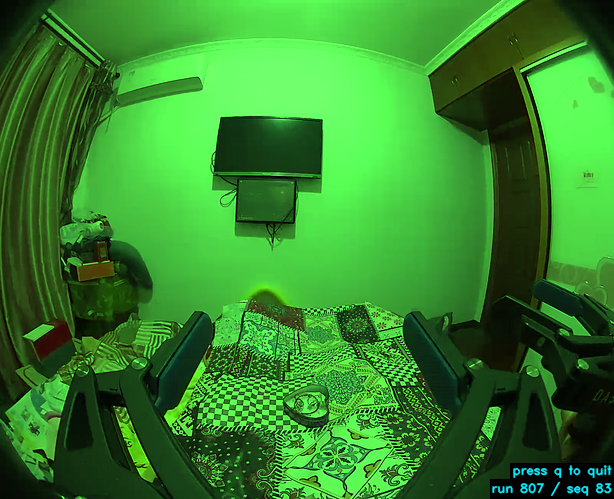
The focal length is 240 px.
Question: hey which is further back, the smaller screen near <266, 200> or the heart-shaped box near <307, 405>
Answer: The smaller screen

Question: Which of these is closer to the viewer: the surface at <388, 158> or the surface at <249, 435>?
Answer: The surface at <249, 435>

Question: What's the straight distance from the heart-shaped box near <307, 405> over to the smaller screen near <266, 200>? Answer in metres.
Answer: 1.29 meters

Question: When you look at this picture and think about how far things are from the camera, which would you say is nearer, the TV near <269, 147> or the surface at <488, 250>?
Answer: The TV near <269, 147>

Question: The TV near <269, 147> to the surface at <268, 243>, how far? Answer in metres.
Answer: 0.66 meters

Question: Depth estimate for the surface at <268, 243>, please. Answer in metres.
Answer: 1.61 meters

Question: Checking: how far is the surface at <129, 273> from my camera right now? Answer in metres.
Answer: 1.32 meters

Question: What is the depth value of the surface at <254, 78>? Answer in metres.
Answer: 1.46 meters

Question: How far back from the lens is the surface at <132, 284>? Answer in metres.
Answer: 1.39 meters

